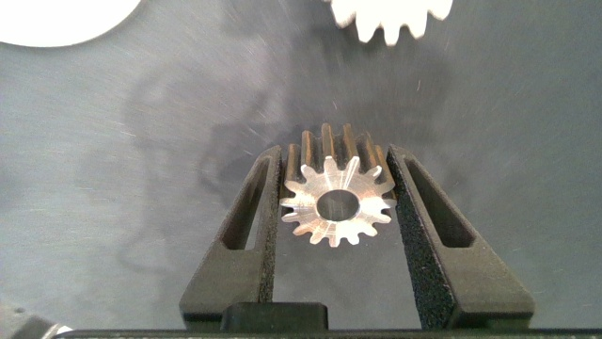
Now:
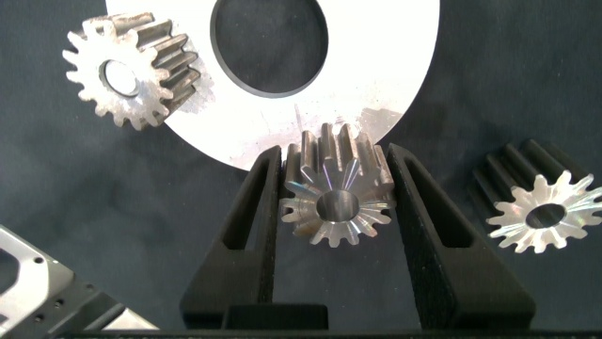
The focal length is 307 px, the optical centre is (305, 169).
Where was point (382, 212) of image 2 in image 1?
on the gripper
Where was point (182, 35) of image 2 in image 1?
out of view
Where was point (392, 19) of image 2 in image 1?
out of view
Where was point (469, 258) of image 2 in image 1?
on the gripper
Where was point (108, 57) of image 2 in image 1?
out of view
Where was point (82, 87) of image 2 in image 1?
out of view
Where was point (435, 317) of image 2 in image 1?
on the gripper
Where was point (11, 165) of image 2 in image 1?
out of view
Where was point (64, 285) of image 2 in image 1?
out of view
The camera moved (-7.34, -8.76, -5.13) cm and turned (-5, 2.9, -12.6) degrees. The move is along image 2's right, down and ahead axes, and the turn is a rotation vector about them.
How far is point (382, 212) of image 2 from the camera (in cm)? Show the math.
Match in image 1: it moves with the camera, so can't triangulate
Depth by eye ≈ 11.0 cm
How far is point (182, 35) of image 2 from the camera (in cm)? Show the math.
Match in image 1: out of view, so can't triangulate
Depth by eye ≈ 13.0 cm
